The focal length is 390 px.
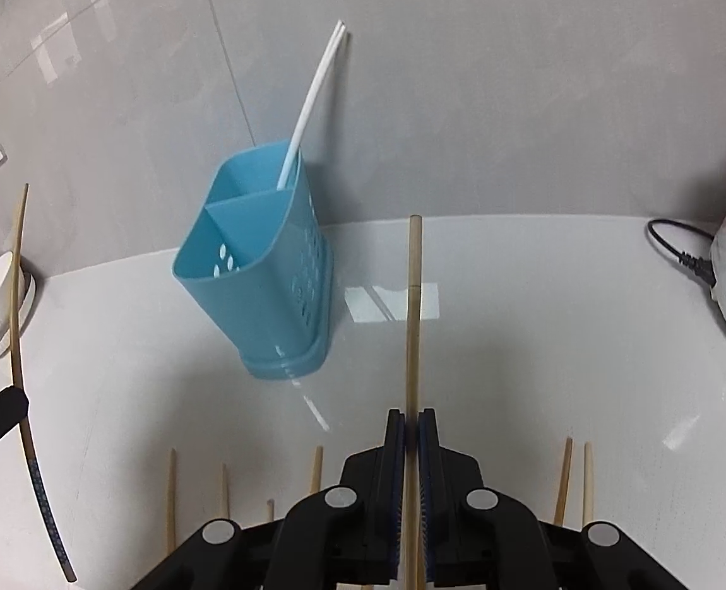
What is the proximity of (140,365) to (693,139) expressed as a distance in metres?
0.641

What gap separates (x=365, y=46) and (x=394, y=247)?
0.205 m

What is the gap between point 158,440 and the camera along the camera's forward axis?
308 mm

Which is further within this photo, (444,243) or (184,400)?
(444,243)

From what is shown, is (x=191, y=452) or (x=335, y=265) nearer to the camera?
(x=191, y=452)

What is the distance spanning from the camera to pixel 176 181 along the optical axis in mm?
396

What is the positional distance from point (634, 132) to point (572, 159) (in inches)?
2.92

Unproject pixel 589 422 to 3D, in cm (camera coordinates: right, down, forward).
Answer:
(17.3, 9.7, 25.2)

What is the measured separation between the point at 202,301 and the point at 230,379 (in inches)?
4.51

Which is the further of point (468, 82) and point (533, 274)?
point (533, 274)

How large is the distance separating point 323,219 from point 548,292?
25.3cm

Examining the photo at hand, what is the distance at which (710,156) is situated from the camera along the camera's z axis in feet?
0.928

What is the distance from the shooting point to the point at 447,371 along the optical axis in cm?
30.5

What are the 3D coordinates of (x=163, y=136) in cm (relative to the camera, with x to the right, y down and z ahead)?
(-21.4, -16.9, 34.9)

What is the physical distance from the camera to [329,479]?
26.5cm

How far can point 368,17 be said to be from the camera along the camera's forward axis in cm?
25.6

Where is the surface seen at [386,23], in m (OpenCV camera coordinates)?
(0.011, -0.221, 0.259)

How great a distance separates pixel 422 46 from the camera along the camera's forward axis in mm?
273

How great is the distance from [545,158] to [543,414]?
246mm

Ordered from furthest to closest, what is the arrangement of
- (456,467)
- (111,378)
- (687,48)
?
(111,378)
(687,48)
(456,467)

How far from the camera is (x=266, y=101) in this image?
1.057 ft

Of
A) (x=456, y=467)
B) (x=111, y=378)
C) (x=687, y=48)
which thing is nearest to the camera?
(x=456, y=467)

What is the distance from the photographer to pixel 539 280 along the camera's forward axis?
0.344 meters
